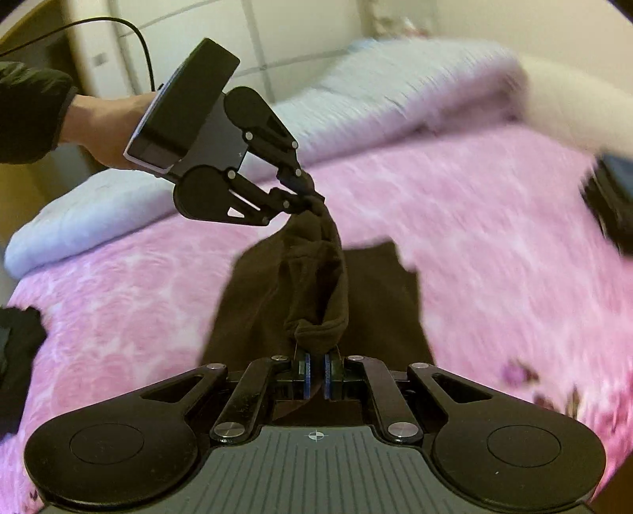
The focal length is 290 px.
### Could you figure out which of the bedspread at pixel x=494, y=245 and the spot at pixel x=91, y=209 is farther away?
spot at pixel x=91, y=209

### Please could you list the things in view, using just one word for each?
Grippers, hand, sleeve, cable, cloth, bedspread, bedding, clothes, wall

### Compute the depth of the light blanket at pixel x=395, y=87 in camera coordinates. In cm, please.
55.4

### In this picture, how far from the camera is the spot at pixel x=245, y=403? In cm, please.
6.8

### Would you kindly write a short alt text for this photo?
Two black grippers, one held by a person's hand, grasp a dark brown cloth above a pink patterned bed.

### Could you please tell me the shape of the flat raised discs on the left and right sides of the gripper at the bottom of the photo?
Round, like circles

